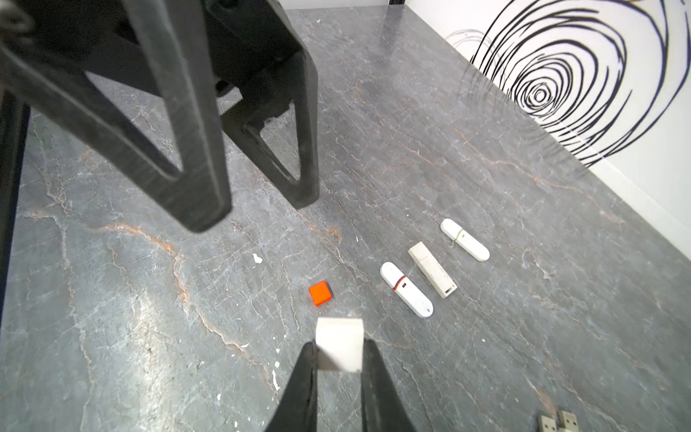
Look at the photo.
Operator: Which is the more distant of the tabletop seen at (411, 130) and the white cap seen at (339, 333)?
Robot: The tabletop.
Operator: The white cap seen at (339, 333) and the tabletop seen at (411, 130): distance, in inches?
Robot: 13.5 in.
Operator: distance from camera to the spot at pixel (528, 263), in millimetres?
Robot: 282 mm.
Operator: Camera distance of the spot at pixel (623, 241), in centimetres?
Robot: 32.1 cm.
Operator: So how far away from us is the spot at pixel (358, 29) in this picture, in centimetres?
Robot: 50.7 cm.
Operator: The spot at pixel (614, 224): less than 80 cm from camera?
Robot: Yes.
